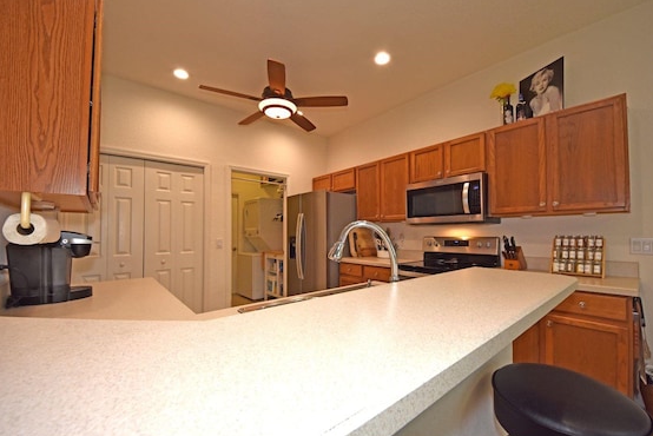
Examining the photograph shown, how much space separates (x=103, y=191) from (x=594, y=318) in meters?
4.30

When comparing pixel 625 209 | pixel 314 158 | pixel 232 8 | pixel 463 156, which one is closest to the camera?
pixel 625 209

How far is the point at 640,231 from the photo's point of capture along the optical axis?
6.65 feet

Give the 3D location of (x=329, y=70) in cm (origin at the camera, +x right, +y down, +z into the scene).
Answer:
(3, -150, 298)

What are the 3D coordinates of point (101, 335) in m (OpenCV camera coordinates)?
(-0.43, 0.22, 0.54)

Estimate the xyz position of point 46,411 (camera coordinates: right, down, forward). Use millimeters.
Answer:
(-302, 210, 306)

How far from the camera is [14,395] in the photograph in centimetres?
34

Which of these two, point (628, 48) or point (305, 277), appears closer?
point (628, 48)

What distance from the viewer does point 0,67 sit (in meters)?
0.85

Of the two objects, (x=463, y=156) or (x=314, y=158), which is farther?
(x=314, y=158)

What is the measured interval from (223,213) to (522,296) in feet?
11.1

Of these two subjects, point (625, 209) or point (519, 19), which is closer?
point (625, 209)

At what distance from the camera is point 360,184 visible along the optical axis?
3834mm

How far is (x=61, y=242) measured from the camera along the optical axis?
1.37m

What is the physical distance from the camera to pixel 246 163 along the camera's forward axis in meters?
3.91

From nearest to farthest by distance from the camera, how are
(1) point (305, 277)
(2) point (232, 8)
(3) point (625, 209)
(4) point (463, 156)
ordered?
1. (3) point (625, 209)
2. (2) point (232, 8)
3. (4) point (463, 156)
4. (1) point (305, 277)

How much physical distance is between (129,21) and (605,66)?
3771mm

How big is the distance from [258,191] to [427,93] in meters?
3.85

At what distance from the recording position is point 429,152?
3.07 meters

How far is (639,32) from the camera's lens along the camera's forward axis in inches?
83.5

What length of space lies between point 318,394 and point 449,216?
2706mm

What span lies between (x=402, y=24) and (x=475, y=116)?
125 cm

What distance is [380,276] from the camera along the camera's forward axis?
123 inches
